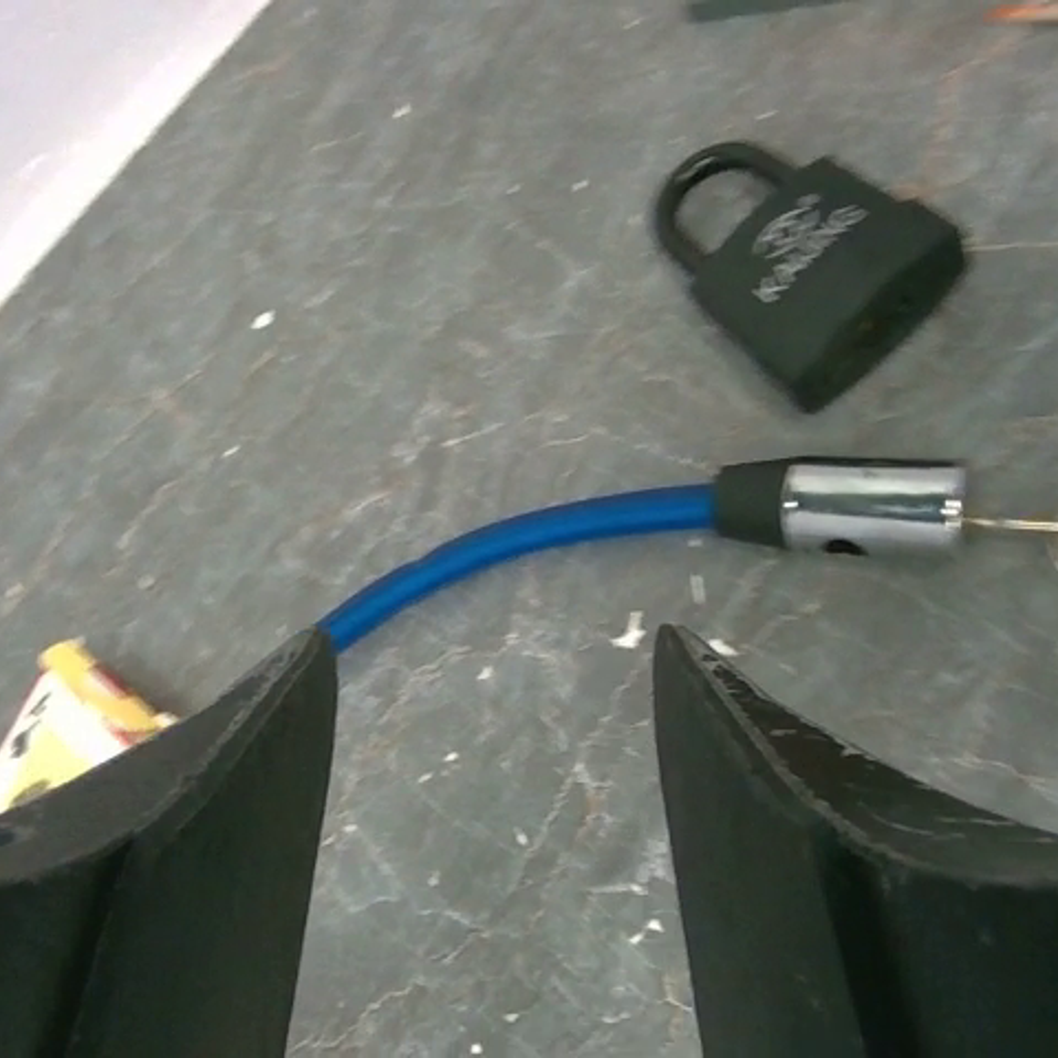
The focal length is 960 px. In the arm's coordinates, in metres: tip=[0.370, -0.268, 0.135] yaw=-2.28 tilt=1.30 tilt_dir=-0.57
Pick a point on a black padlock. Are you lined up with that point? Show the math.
Black padlock: pixel (812, 265)
Going straight down, the gripper lands at: (707, 752)
Offset right in the image: about 0.047 m
Offset up in the image: about 0.114 m
Image right, in the arm's axes = (cos(yaw), sin(yaw)) = (cos(-2.28), sin(-2.28)) = (-0.651, -0.759)
Image up, in the arm's axes = (-sin(yaw), cos(yaw)) = (0.759, -0.651)
Move = offset right * image right + offset up * image up = 0.047 * (-0.651, -0.759) + 0.114 * (0.759, -0.651) = (0.056, -0.110) m
Goal = tip + move = (0.370, -0.268) + (0.056, -0.110) = (0.426, -0.378) m
Distance to move = sqrt(0.056^2 + (-0.110)^2) = 0.123 m
Lined up (within 0.02 m)? 0.123 >= 0.02, so no
